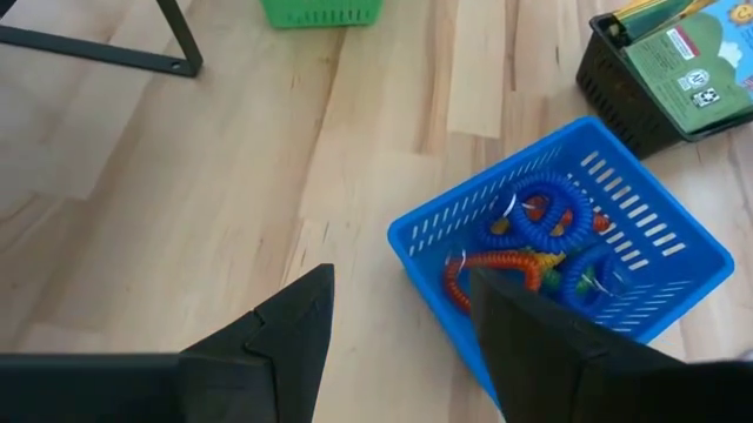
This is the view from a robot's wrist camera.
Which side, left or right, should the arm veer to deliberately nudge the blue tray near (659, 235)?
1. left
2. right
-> 2
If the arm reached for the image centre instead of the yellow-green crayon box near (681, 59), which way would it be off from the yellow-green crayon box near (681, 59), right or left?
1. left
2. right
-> 1
